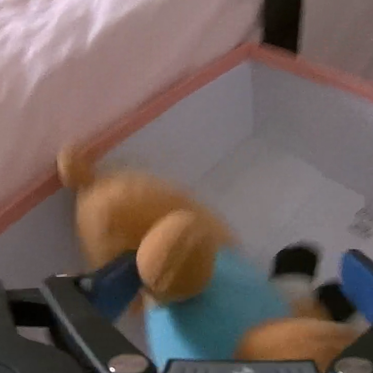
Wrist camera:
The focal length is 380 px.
Seen from the camera, the surface at (307, 51) lies at a depth of 15.1 in.
Measured from the camera, the farther of the surface at (341, 1) and the surface at (113, 110) is the surface at (341, 1).
The Euclidean distance from the surface at (307, 51) to the bed at pixel (21, 39) measures 11.5 in.
